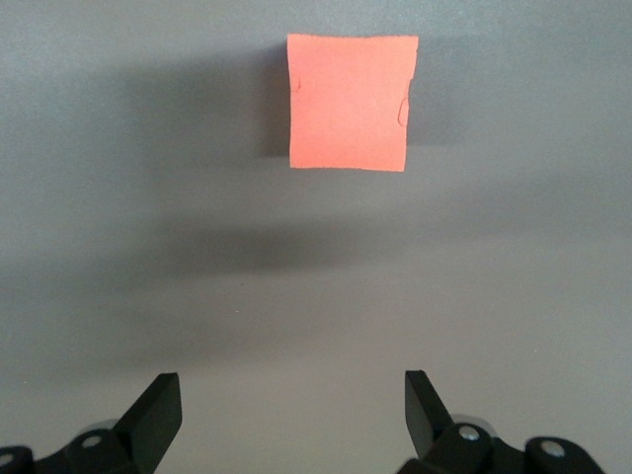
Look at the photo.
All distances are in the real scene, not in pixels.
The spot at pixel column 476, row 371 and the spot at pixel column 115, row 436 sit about 31.0 cm from each other.
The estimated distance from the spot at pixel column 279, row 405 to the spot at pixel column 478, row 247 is 22.9 cm.
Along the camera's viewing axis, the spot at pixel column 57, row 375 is 34.4 cm out.
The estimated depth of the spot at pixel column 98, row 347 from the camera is 32.8 cm.
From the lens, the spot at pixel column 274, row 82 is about 23.3 cm away.
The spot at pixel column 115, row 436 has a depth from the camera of 10.7 cm.
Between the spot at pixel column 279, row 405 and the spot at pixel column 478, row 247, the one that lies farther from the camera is the spot at pixel column 279, row 405.
